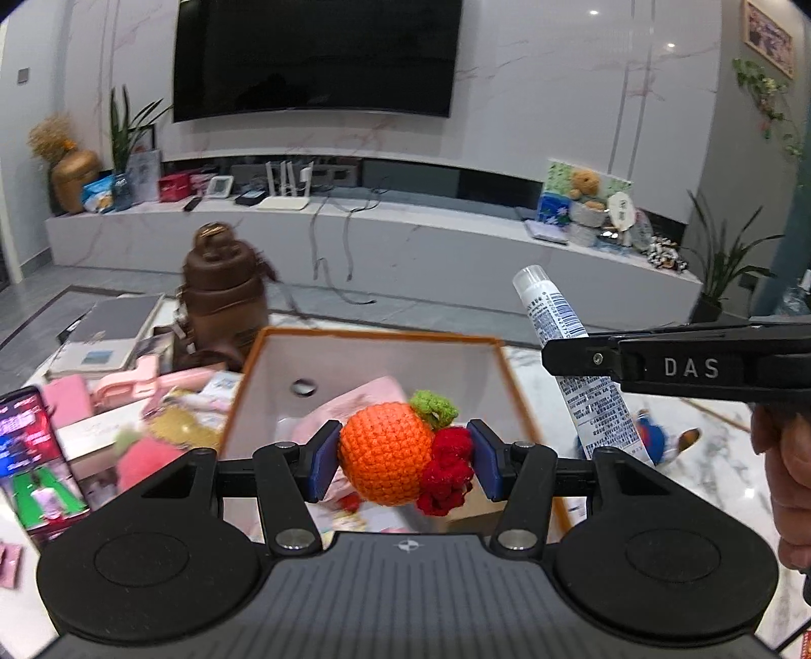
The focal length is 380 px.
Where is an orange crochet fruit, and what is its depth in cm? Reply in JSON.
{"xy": [384, 449], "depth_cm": 12.4}
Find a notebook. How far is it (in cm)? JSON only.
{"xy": [102, 341], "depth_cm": 42.8}
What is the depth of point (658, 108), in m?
1.12
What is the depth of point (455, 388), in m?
0.37
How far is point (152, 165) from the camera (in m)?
1.43
